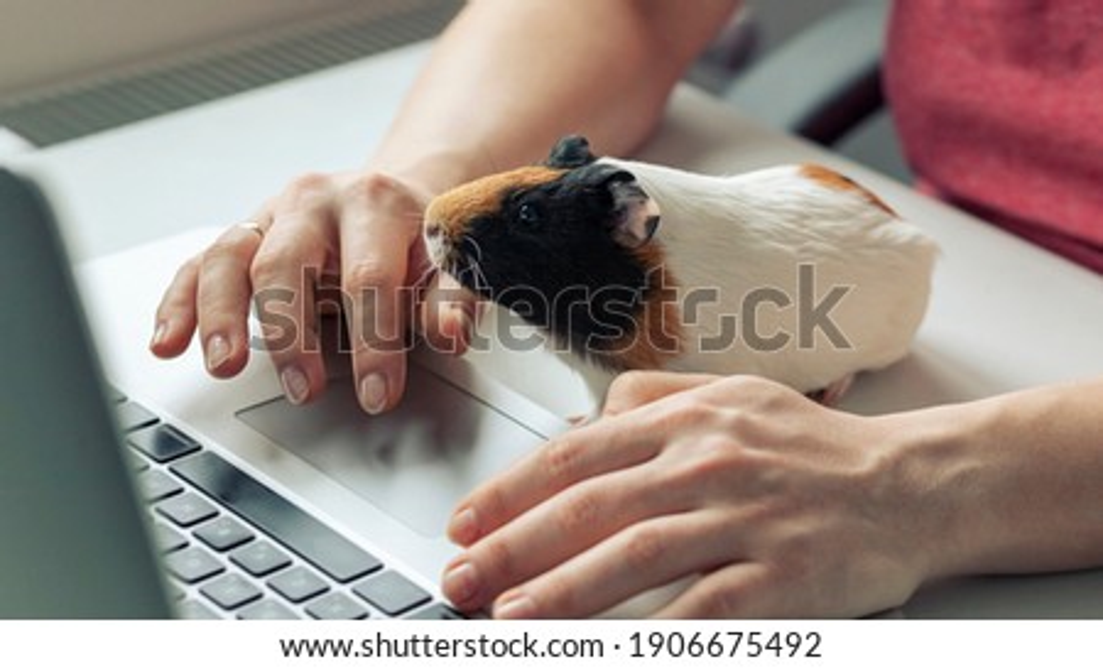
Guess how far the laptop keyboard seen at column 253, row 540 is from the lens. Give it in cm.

approximately 91.2 centimeters

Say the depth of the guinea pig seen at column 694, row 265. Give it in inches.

approximately 37.4 inches

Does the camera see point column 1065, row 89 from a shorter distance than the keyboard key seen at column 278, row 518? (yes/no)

no

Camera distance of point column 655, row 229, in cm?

approximately 93.0 centimeters

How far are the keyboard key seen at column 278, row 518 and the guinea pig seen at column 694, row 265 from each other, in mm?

approximately 172 millimeters

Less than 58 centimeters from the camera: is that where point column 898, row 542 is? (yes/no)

no

